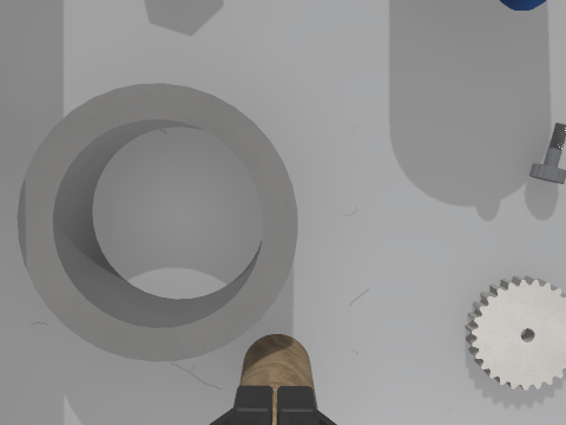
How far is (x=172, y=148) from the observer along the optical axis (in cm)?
26.9

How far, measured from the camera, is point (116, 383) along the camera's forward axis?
27.8 cm

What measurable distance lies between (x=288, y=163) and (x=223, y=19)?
0.068 m

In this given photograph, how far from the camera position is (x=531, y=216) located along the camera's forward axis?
0.897ft

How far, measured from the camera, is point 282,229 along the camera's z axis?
225mm

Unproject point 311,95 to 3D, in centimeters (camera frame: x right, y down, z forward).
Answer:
(1.3, -5.1, 26.8)

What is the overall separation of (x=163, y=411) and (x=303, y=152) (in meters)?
0.132

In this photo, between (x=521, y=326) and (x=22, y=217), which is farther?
(x=521, y=326)

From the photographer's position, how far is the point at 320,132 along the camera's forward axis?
0.884ft

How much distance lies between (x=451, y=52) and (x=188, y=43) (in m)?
0.114

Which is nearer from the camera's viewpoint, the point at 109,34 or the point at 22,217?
the point at 22,217

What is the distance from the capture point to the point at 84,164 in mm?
238

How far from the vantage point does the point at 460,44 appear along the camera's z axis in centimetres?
26.7

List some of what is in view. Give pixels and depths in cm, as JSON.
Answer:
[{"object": "gear", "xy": [539, 339], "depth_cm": 26.8}, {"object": "cylinder", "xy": [277, 365], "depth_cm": 23.2}, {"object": "bolt", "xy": [552, 158], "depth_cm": 26.2}]

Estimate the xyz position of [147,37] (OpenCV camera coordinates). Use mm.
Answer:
(-58, -75, 266)

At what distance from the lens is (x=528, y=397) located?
0.280 meters

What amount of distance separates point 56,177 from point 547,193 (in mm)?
205
